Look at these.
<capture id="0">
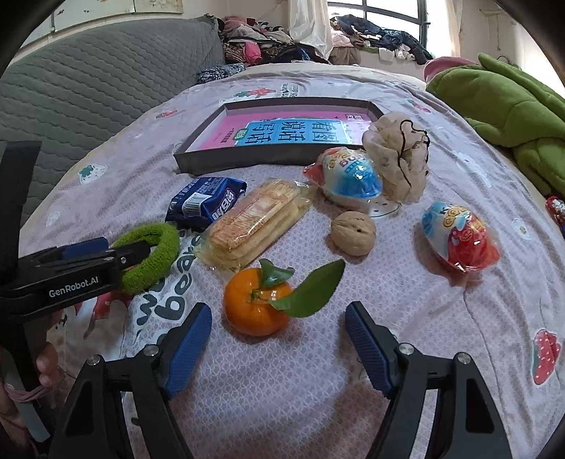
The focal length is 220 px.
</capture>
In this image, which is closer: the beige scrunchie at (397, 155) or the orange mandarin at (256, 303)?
the orange mandarin
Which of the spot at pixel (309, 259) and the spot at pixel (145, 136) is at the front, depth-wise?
the spot at pixel (309, 259)
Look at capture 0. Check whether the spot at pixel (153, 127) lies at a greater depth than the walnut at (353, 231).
yes
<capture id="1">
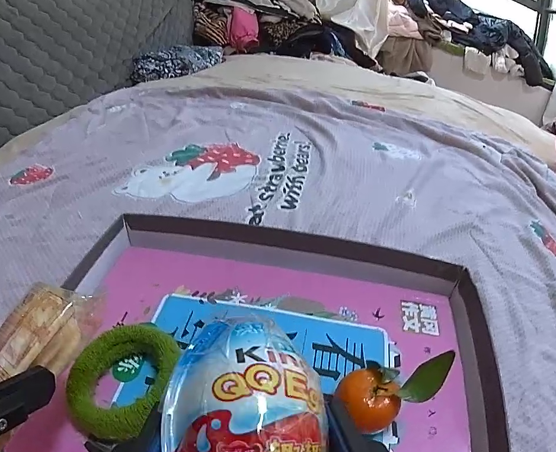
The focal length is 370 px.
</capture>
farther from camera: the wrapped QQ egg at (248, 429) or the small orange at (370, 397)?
the small orange
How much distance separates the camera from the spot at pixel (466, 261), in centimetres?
around 32.9 centimetres
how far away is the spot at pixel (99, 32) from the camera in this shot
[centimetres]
around 89.7 centimetres
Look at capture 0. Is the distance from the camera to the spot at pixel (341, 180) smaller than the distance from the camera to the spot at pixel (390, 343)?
no
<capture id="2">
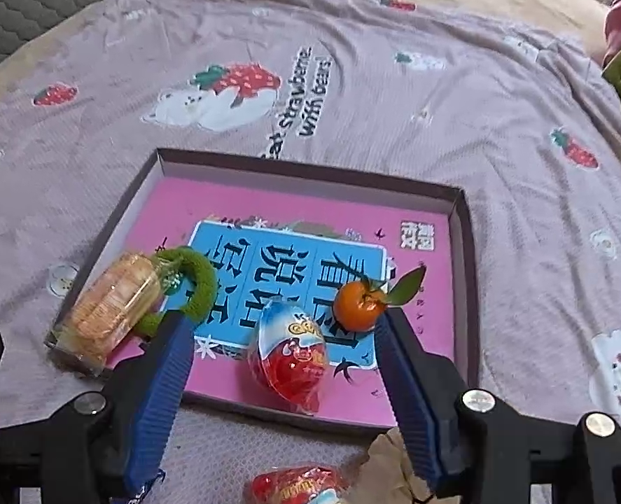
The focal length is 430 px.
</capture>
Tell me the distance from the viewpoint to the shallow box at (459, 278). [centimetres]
around 33.9 centimetres
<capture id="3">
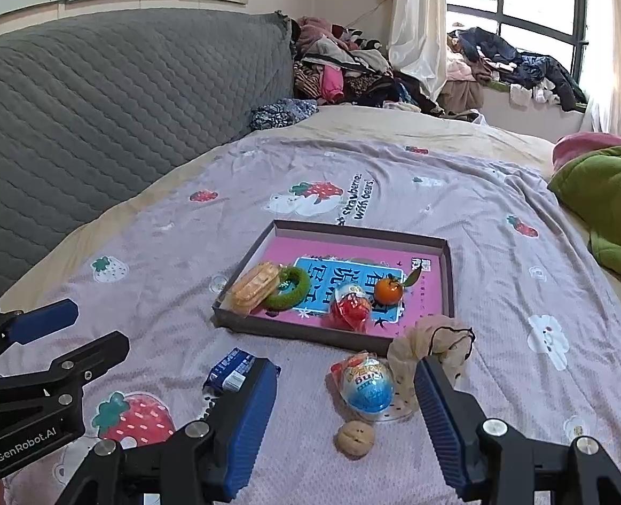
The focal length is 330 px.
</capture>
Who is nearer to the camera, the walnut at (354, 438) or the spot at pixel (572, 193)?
the walnut at (354, 438)
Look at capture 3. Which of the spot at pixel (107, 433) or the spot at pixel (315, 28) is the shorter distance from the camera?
the spot at pixel (107, 433)
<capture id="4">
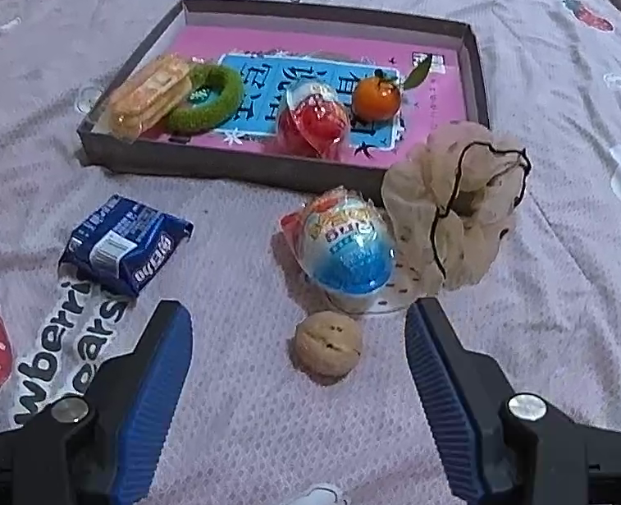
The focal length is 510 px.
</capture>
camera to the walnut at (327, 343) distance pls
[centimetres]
around 24.5 centimetres
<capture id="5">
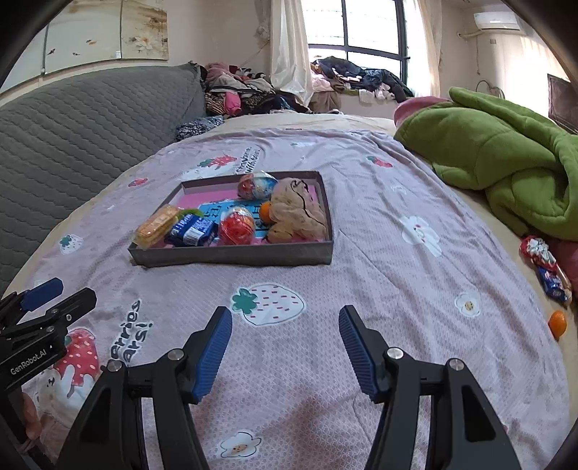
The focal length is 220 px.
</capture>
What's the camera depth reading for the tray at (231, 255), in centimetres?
around 26.9 centimetres
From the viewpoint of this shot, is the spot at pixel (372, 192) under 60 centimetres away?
yes
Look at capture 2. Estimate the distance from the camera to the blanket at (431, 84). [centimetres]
around 53.6 centimetres
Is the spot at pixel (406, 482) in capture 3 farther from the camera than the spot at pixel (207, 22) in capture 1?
no
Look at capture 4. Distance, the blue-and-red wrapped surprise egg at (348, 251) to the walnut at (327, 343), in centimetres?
around 4.7 centimetres
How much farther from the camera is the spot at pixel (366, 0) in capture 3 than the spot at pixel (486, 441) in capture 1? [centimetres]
189.4 centimetres
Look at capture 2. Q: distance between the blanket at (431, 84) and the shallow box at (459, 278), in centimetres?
around 32.0 centimetres
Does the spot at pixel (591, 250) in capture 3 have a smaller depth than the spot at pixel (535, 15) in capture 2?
yes
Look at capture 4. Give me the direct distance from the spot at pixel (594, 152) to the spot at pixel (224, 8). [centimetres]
around 38.6 centimetres
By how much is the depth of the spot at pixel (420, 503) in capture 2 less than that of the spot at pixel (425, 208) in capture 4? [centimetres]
7.1 centimetres
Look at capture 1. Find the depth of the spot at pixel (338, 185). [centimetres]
around 42.3 centimetres
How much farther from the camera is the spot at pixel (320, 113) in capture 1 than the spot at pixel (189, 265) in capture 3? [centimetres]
15.0 centimetres
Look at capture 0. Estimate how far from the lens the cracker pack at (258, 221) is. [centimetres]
around 14.5 centimetres
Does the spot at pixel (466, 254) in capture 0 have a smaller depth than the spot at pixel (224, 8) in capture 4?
yes
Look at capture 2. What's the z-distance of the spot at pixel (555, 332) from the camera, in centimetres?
around 31.5 centimetres
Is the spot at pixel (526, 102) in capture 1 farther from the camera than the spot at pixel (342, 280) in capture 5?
yes
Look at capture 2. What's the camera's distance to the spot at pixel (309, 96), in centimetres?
around 50.3 centimetres
